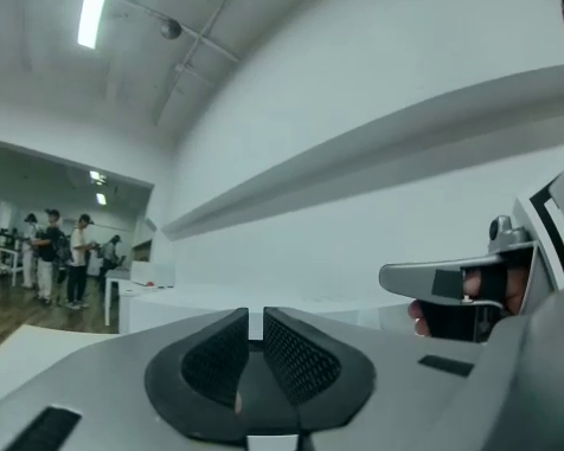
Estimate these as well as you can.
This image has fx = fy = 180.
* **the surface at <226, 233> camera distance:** 47.3 in.
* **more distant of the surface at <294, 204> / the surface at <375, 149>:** The surface at <294, 204>.
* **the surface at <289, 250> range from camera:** 32.7 in.
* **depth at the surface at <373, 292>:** 22.2 in.
